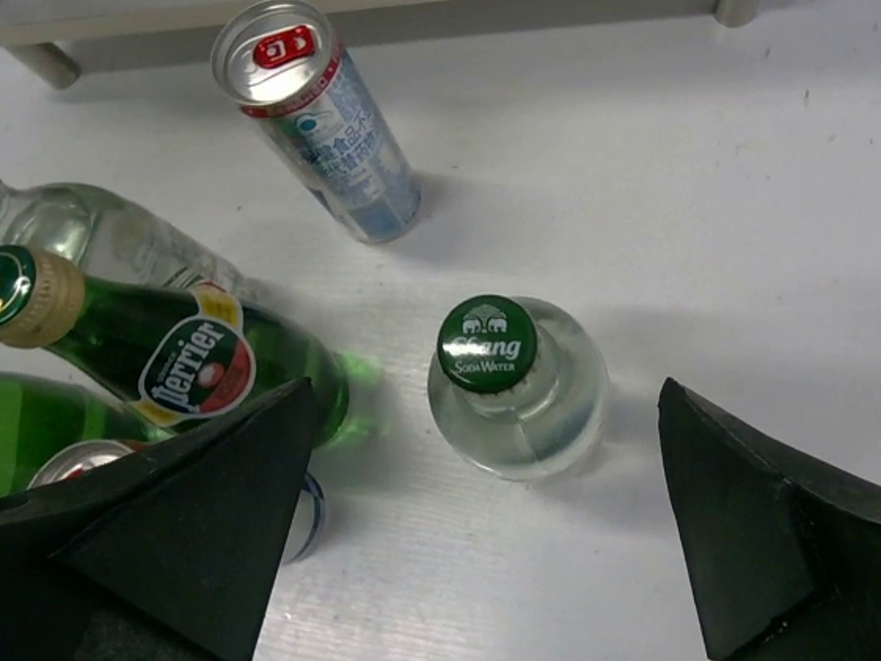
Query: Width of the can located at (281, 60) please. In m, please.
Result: It measures about 0.047 meters.
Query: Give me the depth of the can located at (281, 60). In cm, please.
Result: Around 24.1 centimeters.
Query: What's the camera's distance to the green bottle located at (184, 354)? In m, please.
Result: Looks like 0.216 meters.
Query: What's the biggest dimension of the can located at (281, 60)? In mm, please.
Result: That's around 134 millimeters.
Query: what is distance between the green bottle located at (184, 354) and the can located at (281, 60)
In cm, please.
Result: Straight line: 12.0 centimeters.
